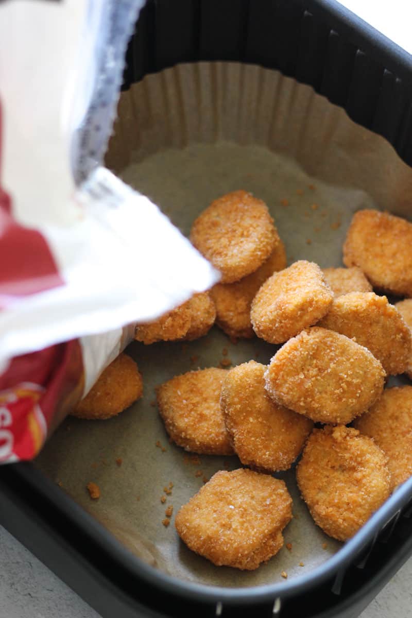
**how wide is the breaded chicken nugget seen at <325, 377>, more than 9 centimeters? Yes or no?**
No

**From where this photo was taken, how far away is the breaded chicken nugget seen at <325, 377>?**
About 48.9 centimeters

